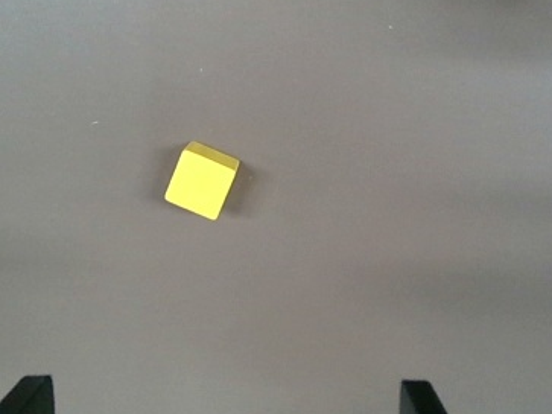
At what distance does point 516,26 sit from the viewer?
518 millimetres

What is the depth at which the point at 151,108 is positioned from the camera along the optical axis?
1.790 feet

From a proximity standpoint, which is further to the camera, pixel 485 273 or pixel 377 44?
pixel 485 273

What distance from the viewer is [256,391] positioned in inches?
24.60

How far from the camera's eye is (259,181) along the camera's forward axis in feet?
1.846

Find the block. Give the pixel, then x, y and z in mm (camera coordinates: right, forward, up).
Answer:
[203, 180], at (-64, 512, 24)

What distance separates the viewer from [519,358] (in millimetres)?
607

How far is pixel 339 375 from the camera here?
2.026 ft

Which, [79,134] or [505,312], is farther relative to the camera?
[505,312]

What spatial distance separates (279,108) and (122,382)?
332 millimetres

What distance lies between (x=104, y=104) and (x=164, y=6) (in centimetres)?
10.7

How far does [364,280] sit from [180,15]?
30.7cm

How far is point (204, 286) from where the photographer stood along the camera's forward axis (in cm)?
59.4

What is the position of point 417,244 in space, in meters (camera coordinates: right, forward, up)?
(0.138, 0.576, -0.036)

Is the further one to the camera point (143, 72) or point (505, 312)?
point (505, 312)

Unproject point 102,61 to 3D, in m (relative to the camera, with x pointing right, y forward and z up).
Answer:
(-0.160, 0.535, 0.134)

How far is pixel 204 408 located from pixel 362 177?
298mm

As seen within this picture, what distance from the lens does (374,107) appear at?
0.541 m
